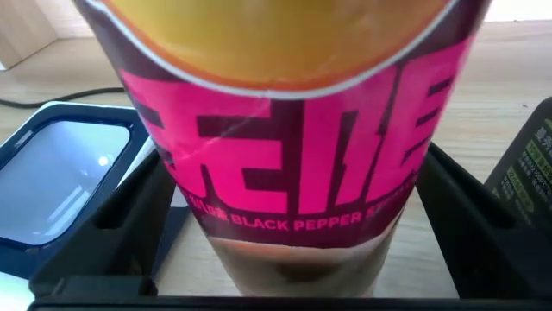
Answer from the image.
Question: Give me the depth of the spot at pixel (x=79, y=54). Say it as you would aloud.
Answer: thirty-nine centimetres

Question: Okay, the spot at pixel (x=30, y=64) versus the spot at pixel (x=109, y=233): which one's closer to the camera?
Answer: the spot at pixel (x=109, y=233)

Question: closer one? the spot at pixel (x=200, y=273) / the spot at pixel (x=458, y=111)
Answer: the spot at pixel (x=200, y=273)

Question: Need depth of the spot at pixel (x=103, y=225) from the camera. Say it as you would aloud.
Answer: eight centimetres

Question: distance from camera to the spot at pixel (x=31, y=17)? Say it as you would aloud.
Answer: forty-one centimetres

